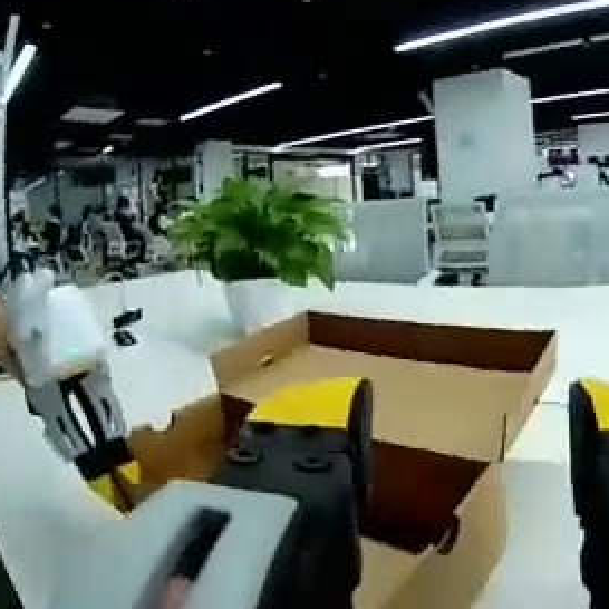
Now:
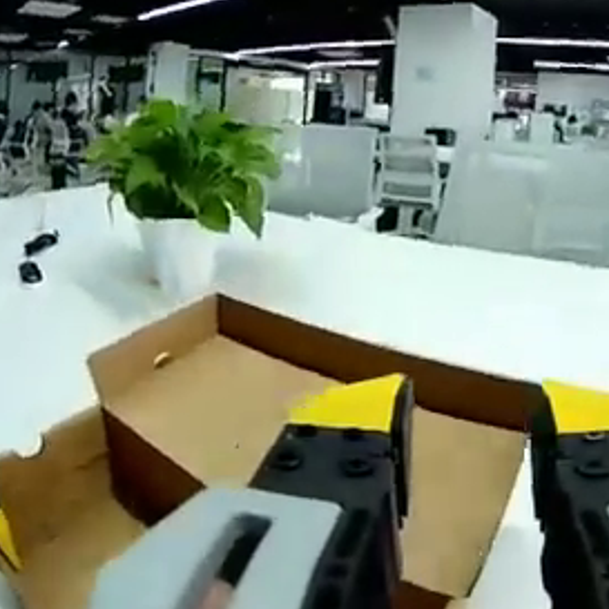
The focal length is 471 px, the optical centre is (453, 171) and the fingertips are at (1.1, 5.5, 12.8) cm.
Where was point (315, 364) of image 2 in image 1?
[404, 352]
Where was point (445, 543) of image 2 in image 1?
[483, 419]
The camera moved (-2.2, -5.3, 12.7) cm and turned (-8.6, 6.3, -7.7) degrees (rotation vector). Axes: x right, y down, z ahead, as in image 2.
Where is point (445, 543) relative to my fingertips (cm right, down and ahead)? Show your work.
Same point in image 1: (483, 419)
Lens distortion: too large to triangulate
Depth ≈ 19.1 cm
Right of the camera ≈ -0.4 cm
Down from the camera ≈ 19.6 cm
From the fingertips = (right, down, depth) - fingertips = (-0.4, 19.6, 19.1) - (1.1, 5.5, 12.8) = (-1.5, 14.1, 6.3) cm
Between the fingers? no
